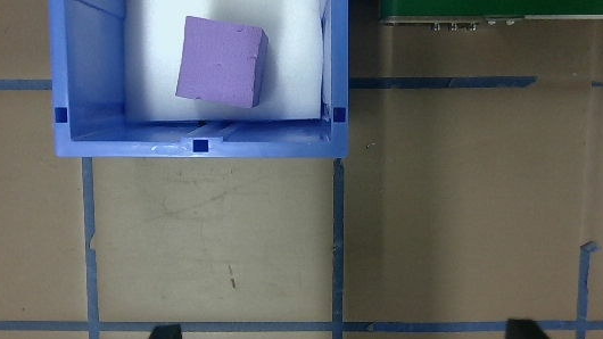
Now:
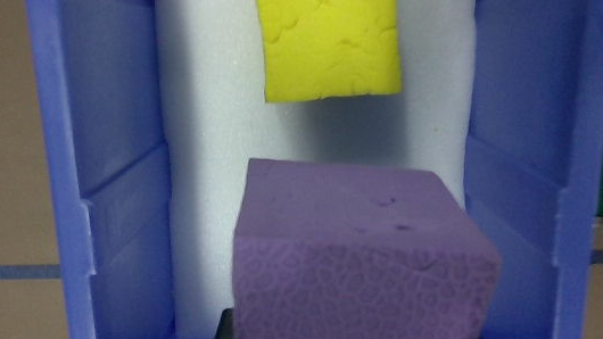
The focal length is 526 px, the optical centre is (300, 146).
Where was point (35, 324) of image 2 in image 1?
[30, 127]
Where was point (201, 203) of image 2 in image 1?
[145, 22]
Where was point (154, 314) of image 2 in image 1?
[108, 81]
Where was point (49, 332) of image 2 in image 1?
[39, 133]
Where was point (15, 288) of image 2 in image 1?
[18, 99]
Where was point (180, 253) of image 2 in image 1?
[130, 56]
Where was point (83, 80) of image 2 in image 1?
out of view
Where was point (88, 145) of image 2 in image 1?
out of view
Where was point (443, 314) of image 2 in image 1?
moved
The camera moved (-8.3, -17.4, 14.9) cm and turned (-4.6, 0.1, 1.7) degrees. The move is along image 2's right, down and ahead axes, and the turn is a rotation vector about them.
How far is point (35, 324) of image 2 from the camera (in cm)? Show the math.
Same point in image 1: (30, 127)
Lens distortion: small
With the camera's turn undone = (30, 127) rotated by (4.6, -0.1, -1.7) degrees = (26, 93)
Disparity in y = 93 - 324 = -231 px
Pixels from centre = 93 - 146 = -53 px
Depth = (focal length * move down - pixels from centre * move ahead) / disparity = (526 * (-17.4) - (-53) * 14.9) / (-231) = (-9152.4 - (-789.7)) / (-231) = -8362.7 / (-231) = 36.2 cm
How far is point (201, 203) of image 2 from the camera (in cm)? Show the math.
Same point in image 1: (145, 22)
Lens distortion: small
With the camera's turn undone = (145, 22) rotated by (4.6, -0.1, -1.7) degrees = (136, -19)
Disparity in y = -19 - 203 = -222 px
Pixels from centre = -19 - 146 = -165 px
Depth = (focal length * move down - pixels from centre * move ahead) / disparity = (526 * (-17.4) - (-165) * 14.9) / (-222) = (-9152.4 - (-2458.5)) / (-222) = -6693.9 / (-222) = 30.2 cm
